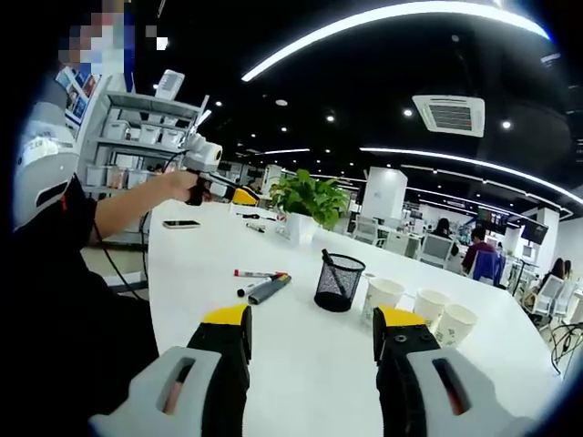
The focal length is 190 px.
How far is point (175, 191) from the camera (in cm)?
33.6
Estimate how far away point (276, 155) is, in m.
5.401
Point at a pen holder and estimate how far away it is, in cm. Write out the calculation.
Position in the image: (340, 282)
Opposite edges: (319, 277), (356, 288)
Size in pixels = √((356 − 319)² + (288 − 277)²) = 39 px
Actual size ≈ 7.5 cm
Depth = focal length × actual size ÷ size in pixels = 190 × 7.5 ÷ 39 = 36.5 cm
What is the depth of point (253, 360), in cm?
18.6
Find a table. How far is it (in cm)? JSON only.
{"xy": [291, 382], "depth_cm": 16.2}
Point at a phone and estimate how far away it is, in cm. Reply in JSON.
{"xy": [182, 223], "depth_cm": 68.2}
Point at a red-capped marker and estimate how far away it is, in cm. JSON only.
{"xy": [257, 273], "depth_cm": 44.6}
